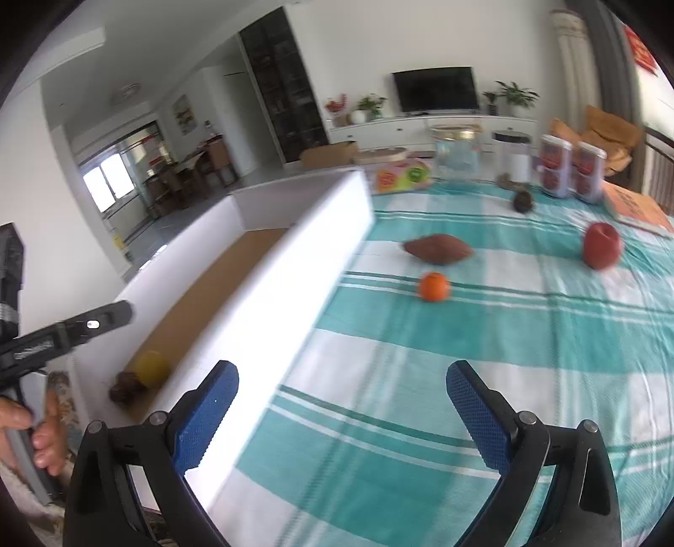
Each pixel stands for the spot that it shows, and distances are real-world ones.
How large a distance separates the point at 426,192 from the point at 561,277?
0.993ft

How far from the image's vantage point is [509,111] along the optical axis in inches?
66.97

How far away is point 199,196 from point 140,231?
4.971 ft

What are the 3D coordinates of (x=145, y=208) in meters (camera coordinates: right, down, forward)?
(-3.931, -1.632, 3.923)

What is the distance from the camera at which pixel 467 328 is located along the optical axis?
0.219 meters

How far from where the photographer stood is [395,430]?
17.2 cm

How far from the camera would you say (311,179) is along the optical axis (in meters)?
0.397

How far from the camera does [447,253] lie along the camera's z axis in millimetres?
282

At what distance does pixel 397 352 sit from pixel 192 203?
4649 millimetres

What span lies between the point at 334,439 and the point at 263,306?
0.396ft

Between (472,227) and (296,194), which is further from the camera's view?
(296,194)

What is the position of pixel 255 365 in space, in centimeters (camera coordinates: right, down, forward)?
(-7.1, 6.3, 20.1)

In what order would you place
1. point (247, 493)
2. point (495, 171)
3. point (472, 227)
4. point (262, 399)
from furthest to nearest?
point (495, 171)
point (472, 227)
point (262, 399)
point (247, 493)

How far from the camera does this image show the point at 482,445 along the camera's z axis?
6.8cm

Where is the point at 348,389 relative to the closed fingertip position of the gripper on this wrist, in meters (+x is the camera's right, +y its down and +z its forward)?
(0.005, 0.048, 0.080)

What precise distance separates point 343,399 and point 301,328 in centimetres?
8.6

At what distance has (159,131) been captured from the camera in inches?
142.07

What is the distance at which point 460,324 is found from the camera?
226mm

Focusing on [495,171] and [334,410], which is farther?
[495,171]

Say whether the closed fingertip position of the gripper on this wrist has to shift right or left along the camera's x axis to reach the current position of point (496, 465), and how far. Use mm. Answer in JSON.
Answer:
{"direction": "right", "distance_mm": 48}

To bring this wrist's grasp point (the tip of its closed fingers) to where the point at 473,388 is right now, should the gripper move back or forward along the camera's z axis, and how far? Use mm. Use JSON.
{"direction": "back", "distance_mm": 47}

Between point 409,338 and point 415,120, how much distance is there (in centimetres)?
273.9

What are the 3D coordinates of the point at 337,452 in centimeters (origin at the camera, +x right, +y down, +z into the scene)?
(-0.3, 12.3, 16.9)

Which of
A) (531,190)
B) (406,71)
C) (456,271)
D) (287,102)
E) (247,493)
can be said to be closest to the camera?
(247,493)

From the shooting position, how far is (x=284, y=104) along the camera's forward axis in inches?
103.07

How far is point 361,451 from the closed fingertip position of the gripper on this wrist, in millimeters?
93

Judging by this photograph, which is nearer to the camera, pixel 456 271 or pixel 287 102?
pixel 456 271
